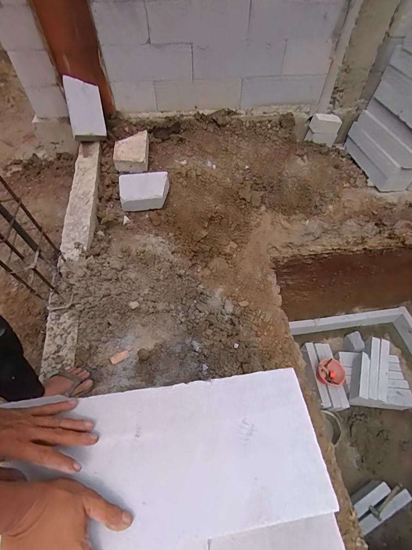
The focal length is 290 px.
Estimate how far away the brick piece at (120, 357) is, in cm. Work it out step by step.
Edges: (110, 361), (128, 352)
Real span ≈ 8.4 cm
Span in pixels = √((128 - 110)² + (361 - 352)²) = 20 px
Distance = focal length × real span / span in pixels = 290 × 8.4 / 20 = 121.8 cm
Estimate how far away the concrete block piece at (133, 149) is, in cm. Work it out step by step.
Edges: (139, 131), (139, 173)
Real span ≈ 24.4 cm
Span in pixels = 173 - 131 = 42 px
Distance = focal length × real span / span in pixels = 290 × 24.4 / 42 = 168.5 cm
